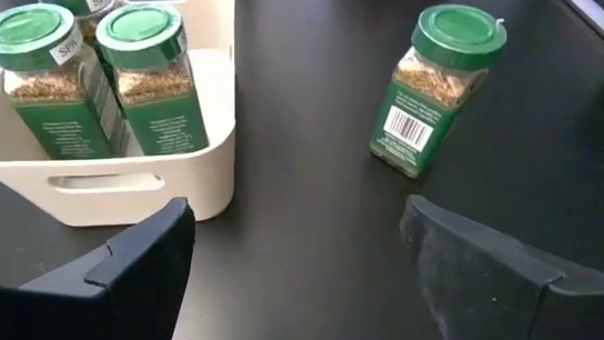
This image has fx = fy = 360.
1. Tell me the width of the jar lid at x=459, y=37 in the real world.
0.043 m
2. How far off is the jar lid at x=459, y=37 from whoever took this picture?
0.182 m
